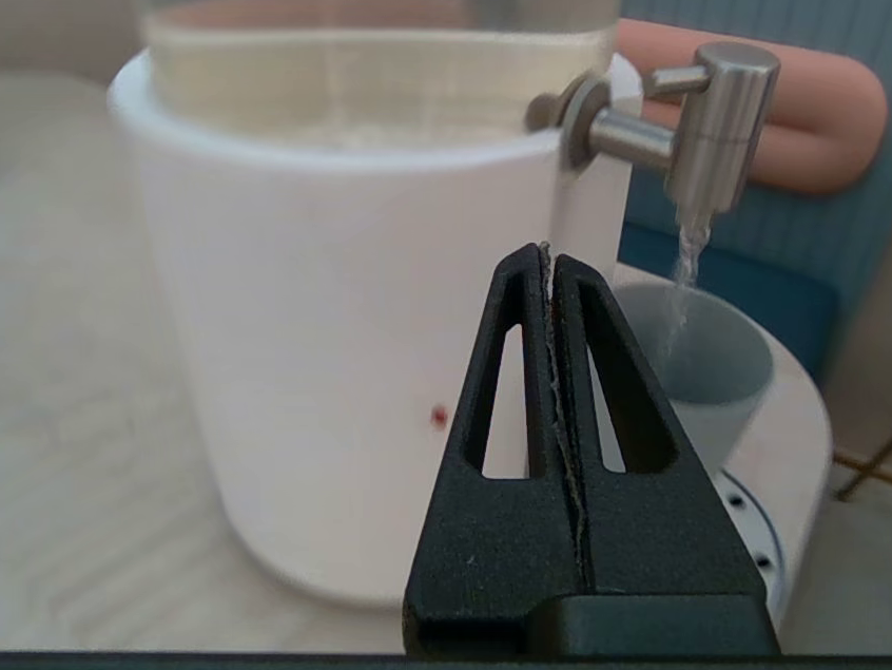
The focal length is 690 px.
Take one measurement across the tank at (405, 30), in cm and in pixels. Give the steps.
Actual size ~ 17.5 cm
Edges: (142, 30), (614, 30)
Size in the image = 614 - 142 = 472 px
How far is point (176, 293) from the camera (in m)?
0.295
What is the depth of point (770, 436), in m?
0.457
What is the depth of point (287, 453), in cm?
30.5
